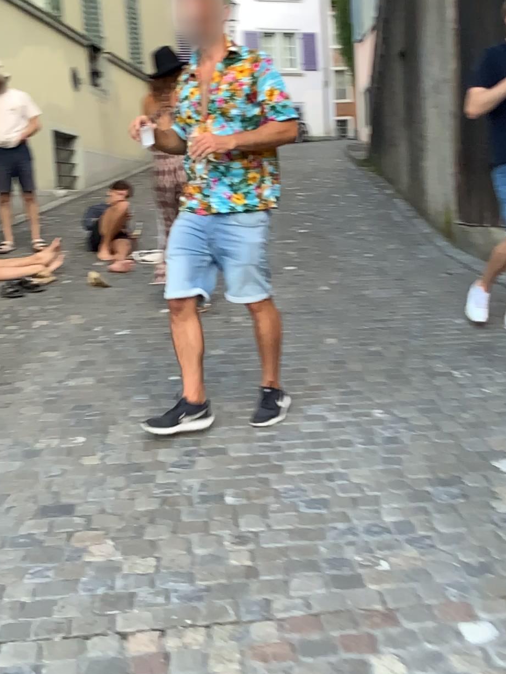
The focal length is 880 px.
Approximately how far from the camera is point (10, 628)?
2.33 meters

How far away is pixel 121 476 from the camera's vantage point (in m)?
3.23

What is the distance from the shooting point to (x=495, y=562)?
8.36ft

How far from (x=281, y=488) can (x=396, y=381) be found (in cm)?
126

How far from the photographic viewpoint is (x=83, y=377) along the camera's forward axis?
4353 millimetres

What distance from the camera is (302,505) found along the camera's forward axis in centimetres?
298

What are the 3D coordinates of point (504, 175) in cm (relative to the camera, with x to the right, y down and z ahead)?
(139, -89, 476)

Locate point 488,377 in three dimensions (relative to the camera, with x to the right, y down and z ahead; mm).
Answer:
(1127, 193, 4181)

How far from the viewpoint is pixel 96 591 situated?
2.48 meters

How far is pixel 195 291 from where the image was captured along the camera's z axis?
3.53 metres

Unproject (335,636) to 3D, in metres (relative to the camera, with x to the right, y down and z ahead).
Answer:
(0.21, 0.75, 2.25)

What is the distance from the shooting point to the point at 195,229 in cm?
353

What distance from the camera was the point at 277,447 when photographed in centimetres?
347
